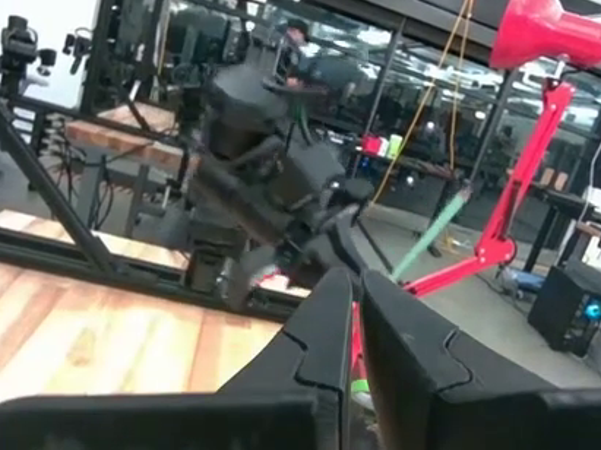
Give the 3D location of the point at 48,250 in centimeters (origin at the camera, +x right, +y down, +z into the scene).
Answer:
(-37.3, 3.7, 72.3)

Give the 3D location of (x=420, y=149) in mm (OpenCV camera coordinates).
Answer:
(1193, -751, 4667)

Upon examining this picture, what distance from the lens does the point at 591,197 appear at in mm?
3431

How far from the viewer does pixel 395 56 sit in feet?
14.68

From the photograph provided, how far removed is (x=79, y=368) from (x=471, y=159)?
465.8 cm

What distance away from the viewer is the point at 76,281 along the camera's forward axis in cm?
69.9

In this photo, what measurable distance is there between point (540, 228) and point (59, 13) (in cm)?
433.0

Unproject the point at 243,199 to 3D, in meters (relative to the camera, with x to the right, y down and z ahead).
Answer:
(-0.049, -0.023, 0.418)

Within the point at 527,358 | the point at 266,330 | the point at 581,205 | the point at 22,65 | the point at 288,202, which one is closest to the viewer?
the point at 288,202

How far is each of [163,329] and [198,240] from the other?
5.32 inches

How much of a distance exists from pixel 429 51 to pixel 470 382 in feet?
15.96

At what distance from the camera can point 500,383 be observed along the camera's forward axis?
0.06 metres

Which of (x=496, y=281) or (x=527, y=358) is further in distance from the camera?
(x=496, y=281)

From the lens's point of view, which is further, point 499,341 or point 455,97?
point 455,97

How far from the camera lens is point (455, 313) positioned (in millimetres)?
3233

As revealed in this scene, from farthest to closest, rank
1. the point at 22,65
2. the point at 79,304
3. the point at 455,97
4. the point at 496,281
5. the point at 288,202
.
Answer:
the point at 455,97 → the point at 496,281 → the point at 22,65 → the point at 79,304 → the point at 288,202

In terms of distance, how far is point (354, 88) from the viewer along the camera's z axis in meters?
4.53

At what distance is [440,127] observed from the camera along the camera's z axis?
4622 mm

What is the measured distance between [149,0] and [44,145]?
94.63 inches

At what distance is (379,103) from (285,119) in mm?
4397

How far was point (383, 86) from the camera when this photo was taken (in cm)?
454.6

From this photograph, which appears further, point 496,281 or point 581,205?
point 496,281

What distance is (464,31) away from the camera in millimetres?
4374
